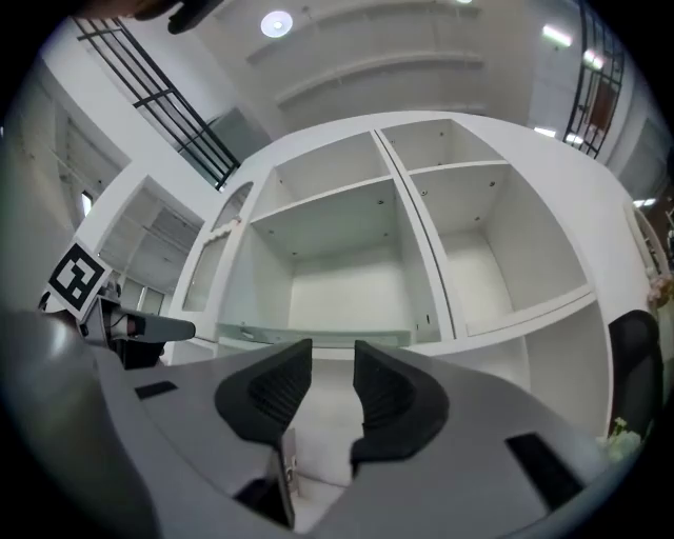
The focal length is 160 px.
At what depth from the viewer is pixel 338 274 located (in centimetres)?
53.1

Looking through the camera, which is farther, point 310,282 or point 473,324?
point 310,282

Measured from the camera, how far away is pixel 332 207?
37.9 cm

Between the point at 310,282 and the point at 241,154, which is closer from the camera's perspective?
the point at 310,282

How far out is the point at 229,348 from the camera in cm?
28.4

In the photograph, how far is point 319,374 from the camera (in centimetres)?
40.9

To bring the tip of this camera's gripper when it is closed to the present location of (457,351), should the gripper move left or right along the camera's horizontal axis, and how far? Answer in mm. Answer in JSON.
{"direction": "right", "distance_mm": 147}

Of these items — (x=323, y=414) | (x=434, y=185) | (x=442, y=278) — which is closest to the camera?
(x=442, y=278)

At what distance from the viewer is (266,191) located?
509 millimetres

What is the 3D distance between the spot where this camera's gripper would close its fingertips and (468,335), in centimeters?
17.0

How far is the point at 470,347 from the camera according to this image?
0.460 feet

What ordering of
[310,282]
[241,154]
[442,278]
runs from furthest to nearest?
[241,154]
[310,282]
[442,278]

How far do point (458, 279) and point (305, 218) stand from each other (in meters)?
0.461

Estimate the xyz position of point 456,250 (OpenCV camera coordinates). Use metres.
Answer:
(0.372, -0.051, 0.423)

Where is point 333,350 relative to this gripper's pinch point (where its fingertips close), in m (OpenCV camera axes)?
(0.003, 0.055, 0.085)

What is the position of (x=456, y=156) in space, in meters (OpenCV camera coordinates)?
(0.431, -0.396, 0.420)

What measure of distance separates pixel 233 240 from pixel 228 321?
0.701ft

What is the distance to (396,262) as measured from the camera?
0.475 meters

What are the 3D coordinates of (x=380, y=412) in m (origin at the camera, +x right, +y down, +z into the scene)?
(0.025, 0.082, 0.069)

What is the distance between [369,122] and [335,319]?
62.32 inches

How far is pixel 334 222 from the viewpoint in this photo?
425 mm

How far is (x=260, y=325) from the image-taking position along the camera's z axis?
395 millimetres

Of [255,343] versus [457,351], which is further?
[255,343]

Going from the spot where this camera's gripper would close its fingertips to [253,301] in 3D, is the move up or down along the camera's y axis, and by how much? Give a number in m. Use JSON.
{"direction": "down", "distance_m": 0.040}

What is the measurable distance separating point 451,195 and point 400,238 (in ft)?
0.557

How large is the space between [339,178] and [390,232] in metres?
0.352

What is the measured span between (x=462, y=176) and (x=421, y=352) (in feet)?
1.216
